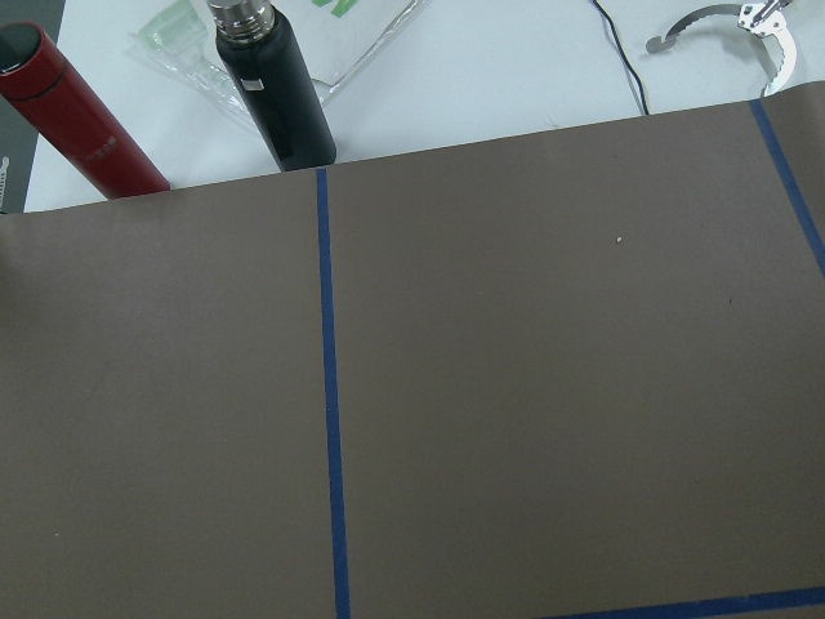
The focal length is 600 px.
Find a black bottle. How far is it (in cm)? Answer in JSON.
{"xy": [272, 89], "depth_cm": 56.2}
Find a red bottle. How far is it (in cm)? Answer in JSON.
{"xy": [76, 116], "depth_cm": 55.2}
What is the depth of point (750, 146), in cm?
51.7
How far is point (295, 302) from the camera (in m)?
0.510
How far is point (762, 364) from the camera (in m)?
0.444
